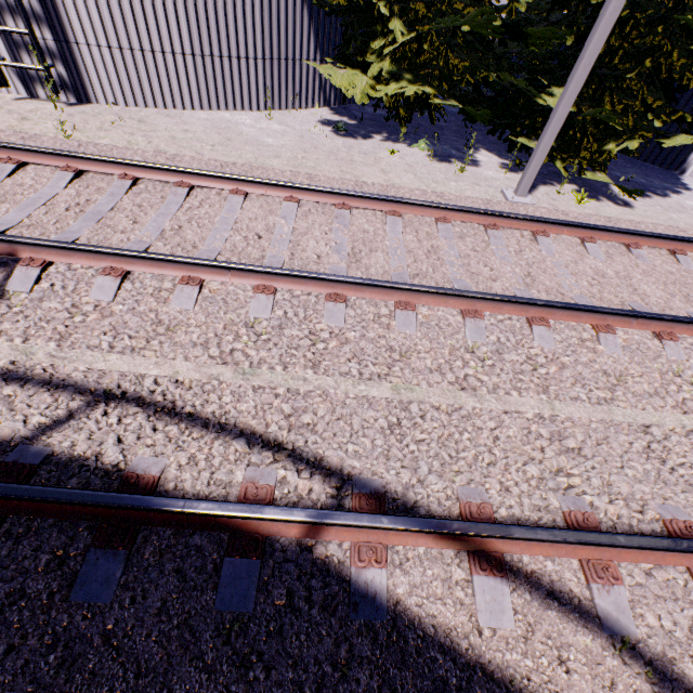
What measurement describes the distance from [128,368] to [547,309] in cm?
439

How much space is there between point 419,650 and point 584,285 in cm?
465

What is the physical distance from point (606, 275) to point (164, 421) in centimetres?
582

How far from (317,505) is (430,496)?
0.81 m

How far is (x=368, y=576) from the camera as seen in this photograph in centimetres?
211

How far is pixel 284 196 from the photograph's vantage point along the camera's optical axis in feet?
16.9

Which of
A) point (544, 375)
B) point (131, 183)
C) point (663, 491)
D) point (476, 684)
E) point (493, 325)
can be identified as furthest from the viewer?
point (131, 183)

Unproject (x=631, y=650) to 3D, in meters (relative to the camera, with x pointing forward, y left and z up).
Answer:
(2.06, -1.70, -1.81)

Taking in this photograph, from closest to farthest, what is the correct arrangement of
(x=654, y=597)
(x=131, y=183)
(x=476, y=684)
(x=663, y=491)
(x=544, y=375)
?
(x=476, y=684), (x=654, y=597), (x=663, y=491), (x=544, y=375), (x=131, y=183)

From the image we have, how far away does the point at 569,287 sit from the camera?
4602 millimetres

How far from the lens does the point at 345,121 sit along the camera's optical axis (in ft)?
28.0

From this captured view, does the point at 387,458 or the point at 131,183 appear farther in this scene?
the point at 131,183

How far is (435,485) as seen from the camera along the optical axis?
2.57 meters

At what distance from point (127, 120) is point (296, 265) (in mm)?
5812

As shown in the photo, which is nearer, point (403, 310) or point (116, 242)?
point (403, 310)

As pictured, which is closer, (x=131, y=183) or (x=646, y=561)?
(x=646, y=561)

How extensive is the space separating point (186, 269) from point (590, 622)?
4.36 meters

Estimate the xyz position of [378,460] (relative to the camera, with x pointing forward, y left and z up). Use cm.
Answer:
(267, -25, -88)

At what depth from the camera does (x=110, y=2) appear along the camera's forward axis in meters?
6.25

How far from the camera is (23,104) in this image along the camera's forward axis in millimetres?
6777

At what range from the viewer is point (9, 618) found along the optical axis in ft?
5.98

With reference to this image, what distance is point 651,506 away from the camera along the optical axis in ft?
8.75

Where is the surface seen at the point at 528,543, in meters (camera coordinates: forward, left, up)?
(2.29, -1.21, -1.30)
